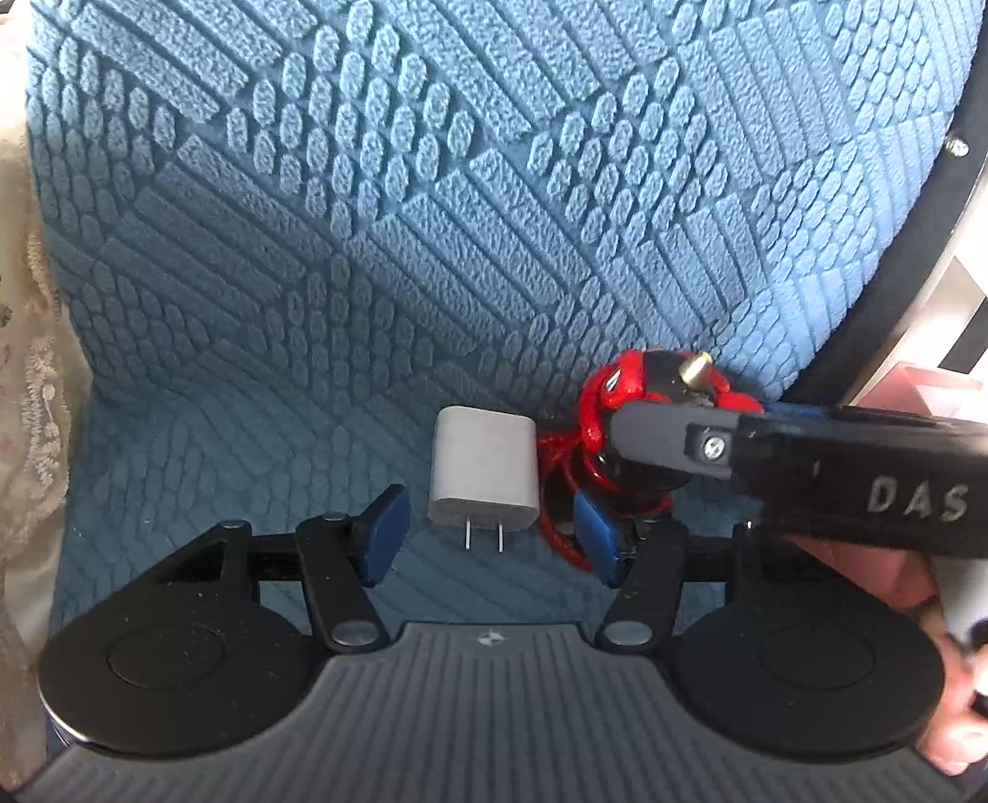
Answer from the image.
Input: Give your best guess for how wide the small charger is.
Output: 43 mm
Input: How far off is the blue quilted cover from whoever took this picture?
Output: 135 mm
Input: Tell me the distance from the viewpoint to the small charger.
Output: 182 mm
